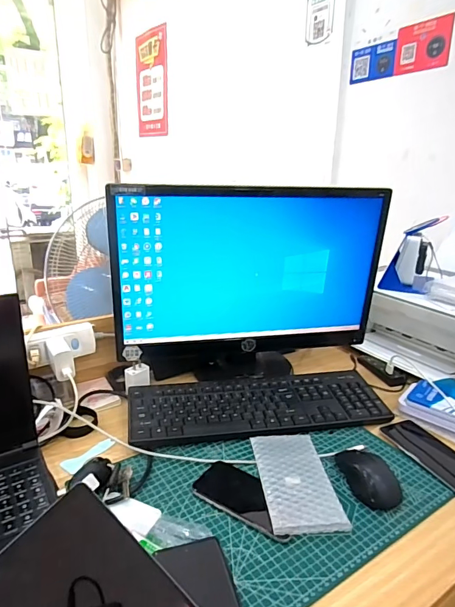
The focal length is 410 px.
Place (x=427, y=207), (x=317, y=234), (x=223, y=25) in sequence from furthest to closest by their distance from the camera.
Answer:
(x=223, y=25), (x=427, y=207), (x=317, y=234)

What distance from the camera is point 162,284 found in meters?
0.73

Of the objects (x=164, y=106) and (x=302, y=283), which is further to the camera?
(x=164, y=106)

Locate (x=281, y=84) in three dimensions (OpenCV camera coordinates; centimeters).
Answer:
(20.0, -81.4, 153.9)

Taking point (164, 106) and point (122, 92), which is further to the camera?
point (122, 92)

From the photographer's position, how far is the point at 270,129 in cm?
165.2

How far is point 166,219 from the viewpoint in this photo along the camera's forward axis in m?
0.69

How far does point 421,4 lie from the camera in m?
1.07

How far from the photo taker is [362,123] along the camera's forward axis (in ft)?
4.17

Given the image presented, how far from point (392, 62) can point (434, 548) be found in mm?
1194

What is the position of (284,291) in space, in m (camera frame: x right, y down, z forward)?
(0.107, -0.022, 0.782)

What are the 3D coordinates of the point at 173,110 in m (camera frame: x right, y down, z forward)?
(-0.282, -1.012, 2.172)

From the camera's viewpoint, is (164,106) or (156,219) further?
(164,106)

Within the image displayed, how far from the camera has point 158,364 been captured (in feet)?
2.72

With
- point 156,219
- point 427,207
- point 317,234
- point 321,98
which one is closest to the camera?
point 156,219

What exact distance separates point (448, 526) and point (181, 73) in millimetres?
2153

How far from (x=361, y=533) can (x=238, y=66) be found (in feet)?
5.79

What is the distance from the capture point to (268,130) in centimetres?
167.4

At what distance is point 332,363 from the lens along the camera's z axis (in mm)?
886

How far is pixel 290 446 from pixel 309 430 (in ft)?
0.23

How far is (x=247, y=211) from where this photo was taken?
0.72 m

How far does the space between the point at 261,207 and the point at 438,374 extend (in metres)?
0.48

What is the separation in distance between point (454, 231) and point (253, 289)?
646 mm
